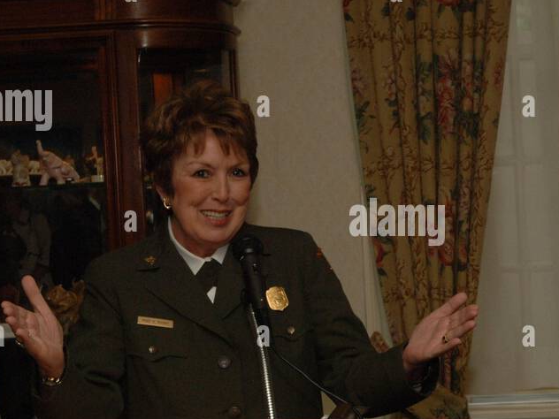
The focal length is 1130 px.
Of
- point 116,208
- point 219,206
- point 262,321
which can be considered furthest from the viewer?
point 116,208

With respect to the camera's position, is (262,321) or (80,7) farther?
(80,7)

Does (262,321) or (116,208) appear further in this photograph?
(116,208)

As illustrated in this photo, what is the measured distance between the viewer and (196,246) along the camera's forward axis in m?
2.47

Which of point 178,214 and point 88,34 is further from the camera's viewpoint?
point 88,34

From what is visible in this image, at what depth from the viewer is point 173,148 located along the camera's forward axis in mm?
2467

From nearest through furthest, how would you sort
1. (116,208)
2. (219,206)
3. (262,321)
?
1. (262,321)
2. (219,206)
3. (116,208)

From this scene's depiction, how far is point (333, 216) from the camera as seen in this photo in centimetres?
449

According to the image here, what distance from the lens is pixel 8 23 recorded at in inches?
163

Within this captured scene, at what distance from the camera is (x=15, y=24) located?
13.5 ft

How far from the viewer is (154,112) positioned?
2563 mm

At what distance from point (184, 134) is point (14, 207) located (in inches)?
80.1

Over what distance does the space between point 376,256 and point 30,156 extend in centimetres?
135

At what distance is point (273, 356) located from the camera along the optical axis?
2.38 m

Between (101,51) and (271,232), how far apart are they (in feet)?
5.79

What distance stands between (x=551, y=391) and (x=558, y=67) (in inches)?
50.5

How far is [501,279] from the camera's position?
4.44 meters

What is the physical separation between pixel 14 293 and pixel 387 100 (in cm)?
157

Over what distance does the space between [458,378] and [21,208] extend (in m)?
1.75

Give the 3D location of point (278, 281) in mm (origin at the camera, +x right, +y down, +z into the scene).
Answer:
(-3, 157, 2472)

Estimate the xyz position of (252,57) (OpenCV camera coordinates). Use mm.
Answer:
(-103, -597, 4545)

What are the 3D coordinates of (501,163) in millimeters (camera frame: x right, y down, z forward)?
(878, -182, 4443)

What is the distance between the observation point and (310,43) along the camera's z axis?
452cm
